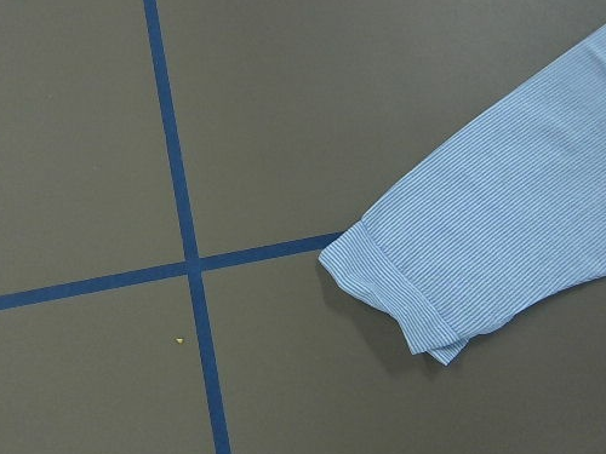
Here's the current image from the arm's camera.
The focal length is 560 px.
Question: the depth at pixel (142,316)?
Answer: 0.397 meters.

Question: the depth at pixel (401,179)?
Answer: 0.430 meters.

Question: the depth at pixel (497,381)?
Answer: 0.408 meters.

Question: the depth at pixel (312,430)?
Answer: 0.391 meters.

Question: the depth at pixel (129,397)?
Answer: 0.386 meters.

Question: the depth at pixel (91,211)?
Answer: 0.409 meters.

